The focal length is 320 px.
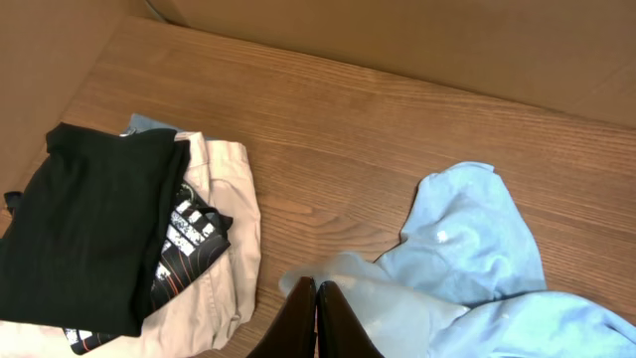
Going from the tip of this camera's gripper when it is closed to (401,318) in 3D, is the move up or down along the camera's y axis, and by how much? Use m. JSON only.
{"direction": "down", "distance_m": 0.124}

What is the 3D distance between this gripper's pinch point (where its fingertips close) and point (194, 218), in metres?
0.308

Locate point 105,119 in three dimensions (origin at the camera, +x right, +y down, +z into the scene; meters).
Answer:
(-0.363, -0.103, 0.546)

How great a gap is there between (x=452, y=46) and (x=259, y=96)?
302 mm

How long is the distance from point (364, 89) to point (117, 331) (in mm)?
454

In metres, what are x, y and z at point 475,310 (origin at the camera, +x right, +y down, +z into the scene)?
(0.188, 0.157, 0.385)

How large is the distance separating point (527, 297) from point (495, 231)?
0.286 ft

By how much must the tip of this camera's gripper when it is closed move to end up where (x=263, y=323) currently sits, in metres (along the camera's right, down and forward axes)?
(-0.071, 0.154, 0.326)

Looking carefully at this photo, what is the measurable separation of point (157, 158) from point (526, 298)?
0.464m

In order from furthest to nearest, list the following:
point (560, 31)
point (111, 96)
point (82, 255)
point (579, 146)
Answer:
point (111, 96) → point (579, 146) → point (560, 31) → point (82, 255)

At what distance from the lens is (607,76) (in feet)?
1.312

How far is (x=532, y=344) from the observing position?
1.198 ft

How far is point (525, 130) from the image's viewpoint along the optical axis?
1.582ft

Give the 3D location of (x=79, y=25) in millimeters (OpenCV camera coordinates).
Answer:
(-402, -261, 538)

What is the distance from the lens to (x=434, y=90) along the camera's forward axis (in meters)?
0.516

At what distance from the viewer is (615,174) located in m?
0.450

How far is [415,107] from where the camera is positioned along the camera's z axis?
50.8 centimetres

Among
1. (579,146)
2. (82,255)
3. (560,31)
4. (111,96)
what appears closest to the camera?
(82,255)

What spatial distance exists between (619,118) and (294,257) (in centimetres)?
50.5

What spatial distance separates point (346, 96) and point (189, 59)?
293 mm

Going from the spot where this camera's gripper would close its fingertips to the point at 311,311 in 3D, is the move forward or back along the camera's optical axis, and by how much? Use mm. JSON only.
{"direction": "back", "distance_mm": 20}

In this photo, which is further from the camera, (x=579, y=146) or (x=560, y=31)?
(x=579, y=146)

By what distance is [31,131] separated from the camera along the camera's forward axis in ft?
1.699

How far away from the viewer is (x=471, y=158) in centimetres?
47.4

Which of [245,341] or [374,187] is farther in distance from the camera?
[374,187]

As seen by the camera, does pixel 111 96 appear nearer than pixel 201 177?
No

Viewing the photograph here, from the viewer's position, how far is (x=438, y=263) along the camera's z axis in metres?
0.423
